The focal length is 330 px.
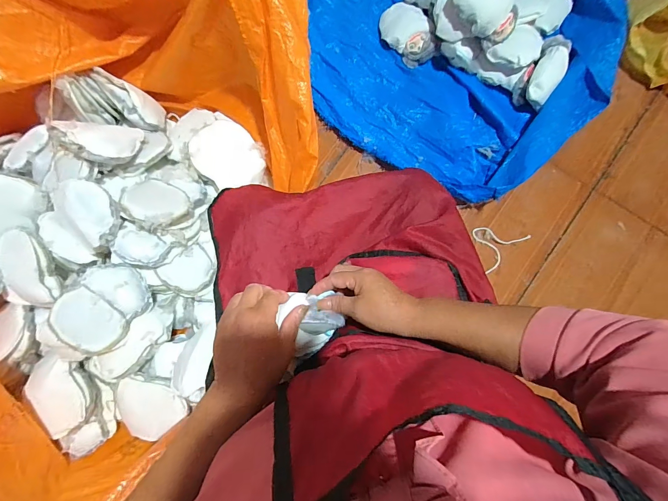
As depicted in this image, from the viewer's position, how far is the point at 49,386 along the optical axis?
27.31 inches

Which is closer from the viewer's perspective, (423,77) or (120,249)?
(120,249)

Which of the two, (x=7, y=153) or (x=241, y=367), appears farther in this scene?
(x=7, y=153)

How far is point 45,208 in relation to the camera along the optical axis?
0.72 m

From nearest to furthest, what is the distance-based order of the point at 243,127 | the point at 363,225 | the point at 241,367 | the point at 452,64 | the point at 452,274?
the point at 241,367, the point at 452,274, the point at 363,225, the point at 243,127, the point at 452,64

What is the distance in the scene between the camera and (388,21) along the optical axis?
2.851 feet

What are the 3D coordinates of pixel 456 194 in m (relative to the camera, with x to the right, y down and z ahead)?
(0.296, -0.136, 0.791)

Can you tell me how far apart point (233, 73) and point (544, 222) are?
84.6cm

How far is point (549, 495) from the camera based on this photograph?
18.1 cm

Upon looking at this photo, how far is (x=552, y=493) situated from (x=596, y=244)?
2.706ft

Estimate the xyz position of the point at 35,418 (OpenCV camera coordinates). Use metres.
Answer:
(-0.619, 0.347, 0.678)

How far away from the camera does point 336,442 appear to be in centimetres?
22.2

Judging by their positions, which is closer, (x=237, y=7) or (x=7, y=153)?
(x=237, y=7)

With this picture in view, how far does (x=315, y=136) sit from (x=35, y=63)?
61.7cm

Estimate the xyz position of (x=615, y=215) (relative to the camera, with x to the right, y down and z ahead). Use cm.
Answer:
(70.6, -8.7, 82.2)

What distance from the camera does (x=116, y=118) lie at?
0.83 metres

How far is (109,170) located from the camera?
2.402ft

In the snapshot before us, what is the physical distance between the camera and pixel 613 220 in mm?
814

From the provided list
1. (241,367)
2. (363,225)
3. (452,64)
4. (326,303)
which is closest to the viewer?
(241,367)

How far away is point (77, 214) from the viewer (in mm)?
638

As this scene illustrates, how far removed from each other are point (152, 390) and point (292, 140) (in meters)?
0.59

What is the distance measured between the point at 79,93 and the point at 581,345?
1.02 metres

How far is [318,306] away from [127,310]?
1.611 ft
